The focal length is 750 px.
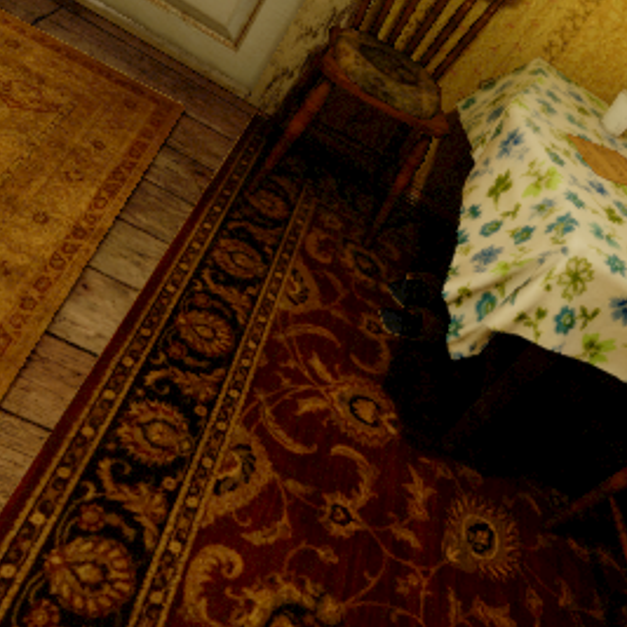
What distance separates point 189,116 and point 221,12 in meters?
0.47

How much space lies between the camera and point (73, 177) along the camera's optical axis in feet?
7.64

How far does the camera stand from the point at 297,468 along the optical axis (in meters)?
2.02

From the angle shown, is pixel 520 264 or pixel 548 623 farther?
pixel 548 623

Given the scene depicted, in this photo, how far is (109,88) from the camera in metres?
2.70

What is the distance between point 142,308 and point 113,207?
38 cm

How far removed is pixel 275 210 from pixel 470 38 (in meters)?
0.95

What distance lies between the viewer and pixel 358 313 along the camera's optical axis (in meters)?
2.55

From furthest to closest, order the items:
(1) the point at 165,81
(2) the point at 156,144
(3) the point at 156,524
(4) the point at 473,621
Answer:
(1) the point at 165,81 > (2) the point at 156,144 > (4) the point at 473,621 > (3) the point at 156,524

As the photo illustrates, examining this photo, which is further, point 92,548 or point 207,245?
point 207,245

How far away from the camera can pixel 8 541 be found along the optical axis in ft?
5.30

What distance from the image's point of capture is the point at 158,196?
8.13ft

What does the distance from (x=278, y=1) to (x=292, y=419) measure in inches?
66.3

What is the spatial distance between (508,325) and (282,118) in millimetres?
1551

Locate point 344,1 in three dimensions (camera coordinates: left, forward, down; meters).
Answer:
(-0.12, 2.77, -1.21)

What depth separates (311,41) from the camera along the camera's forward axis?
290 centimetres

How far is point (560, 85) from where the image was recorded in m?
2.49

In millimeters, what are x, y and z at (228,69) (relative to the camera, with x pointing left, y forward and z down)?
(336, 3103, -1023)

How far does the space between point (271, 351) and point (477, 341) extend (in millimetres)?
663

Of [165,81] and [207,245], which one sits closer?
[207,245]

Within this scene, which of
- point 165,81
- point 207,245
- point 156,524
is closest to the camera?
point 156,524

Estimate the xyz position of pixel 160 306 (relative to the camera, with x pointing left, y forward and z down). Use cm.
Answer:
(39, 217, -4)

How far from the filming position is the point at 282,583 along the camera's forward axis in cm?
180
